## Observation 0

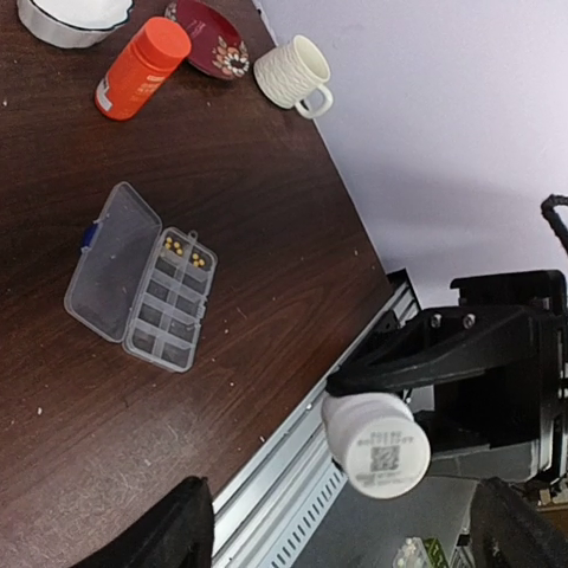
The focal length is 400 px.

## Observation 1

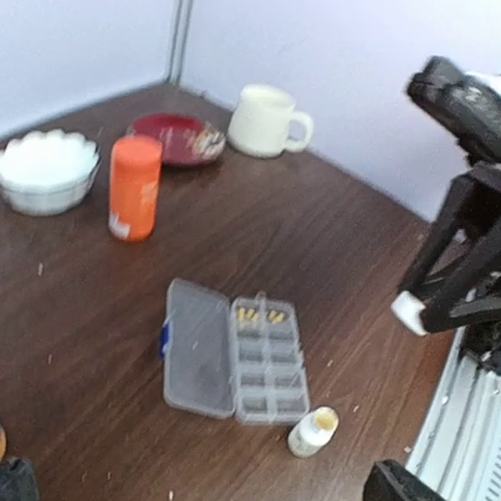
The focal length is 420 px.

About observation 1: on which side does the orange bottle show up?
Left.

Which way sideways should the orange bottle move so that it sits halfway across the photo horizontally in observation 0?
Right.

